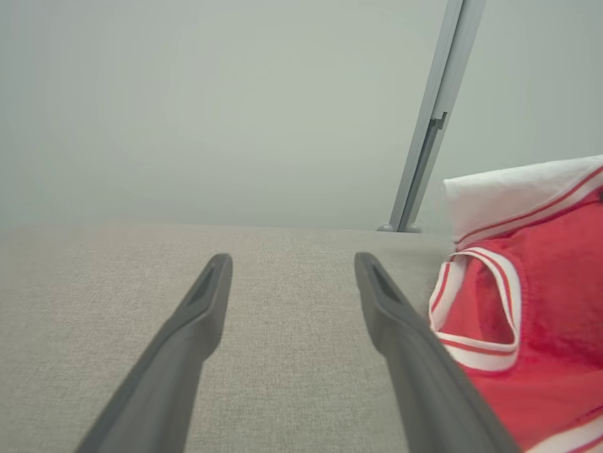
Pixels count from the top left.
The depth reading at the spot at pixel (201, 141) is 0.62 meters.
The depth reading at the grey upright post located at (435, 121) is 0.67 meters.
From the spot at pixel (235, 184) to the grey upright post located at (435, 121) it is 0.45 meters.
